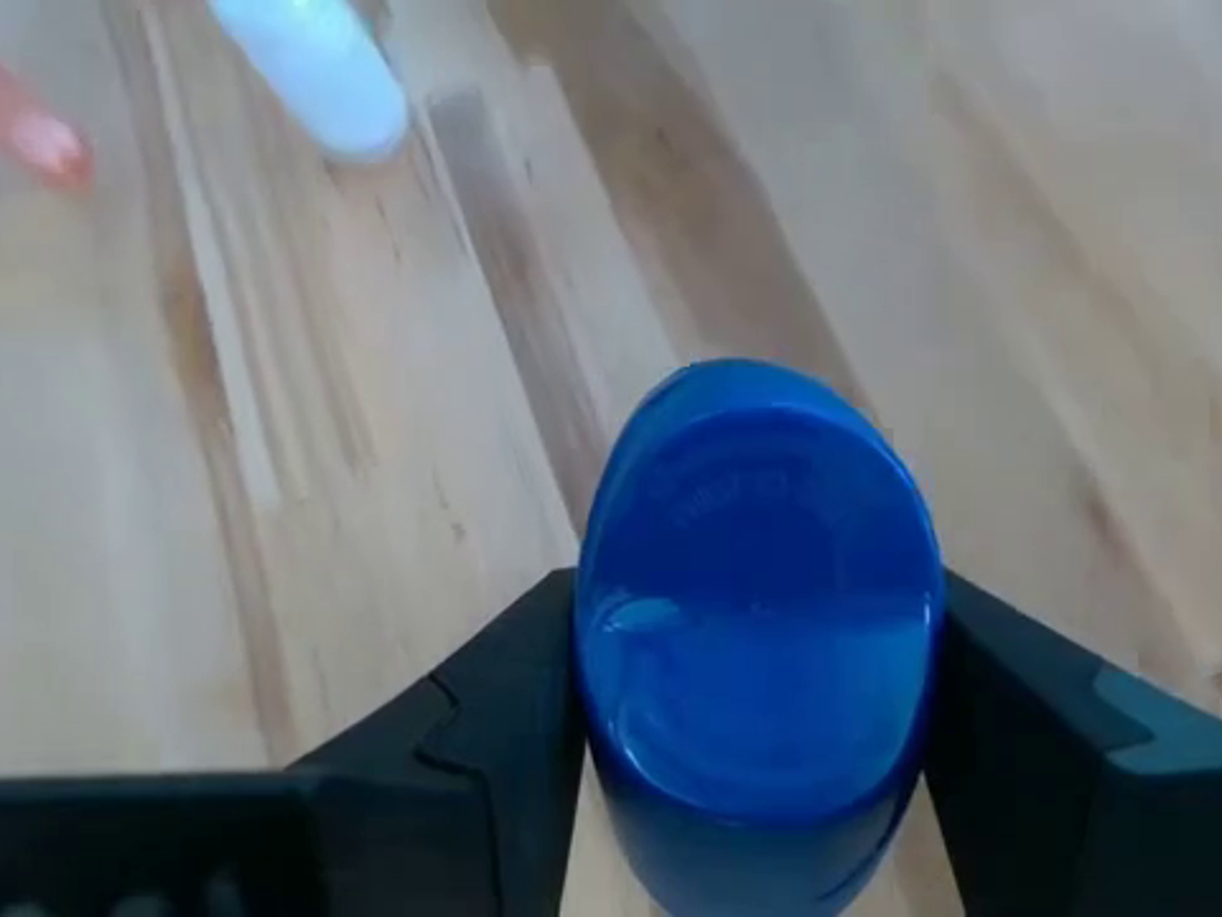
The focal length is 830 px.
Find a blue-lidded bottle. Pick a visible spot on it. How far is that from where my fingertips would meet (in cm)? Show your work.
Where the fingertips would meet: at (745, 600), depth ≈ 10.9 cm
Blue-lidded bottle: at (759, 584), depth ≈ 8.5 cm
Forward = object depth − fingertip depth = 8.5 − 10.9 = -2.4 cm
Right of the fingertips ≈ -0.1 cm
Down from the fingertips ≈ -0.6 cm
Distance = √(forward² + right² + down²) = √((-2.4)² + (-0.1)² + (-0.6)²) = 2.5 cm
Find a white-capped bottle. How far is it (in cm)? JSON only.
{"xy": [306, 42], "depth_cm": 22.9}
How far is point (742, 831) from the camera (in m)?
0.082
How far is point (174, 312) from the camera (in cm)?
26.7
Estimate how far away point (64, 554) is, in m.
0.246
